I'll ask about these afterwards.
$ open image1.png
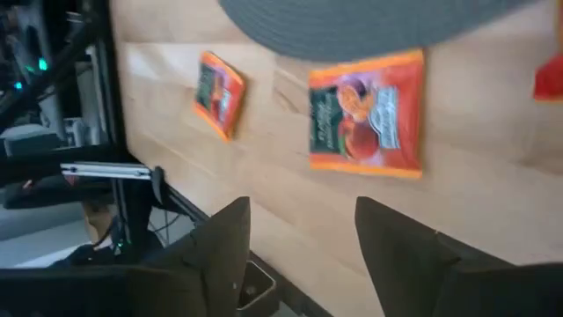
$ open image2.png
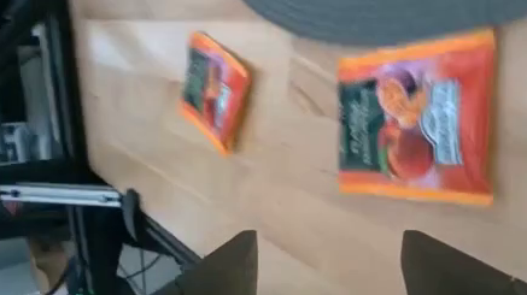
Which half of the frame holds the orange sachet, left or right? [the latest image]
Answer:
right
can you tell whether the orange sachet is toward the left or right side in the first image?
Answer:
right
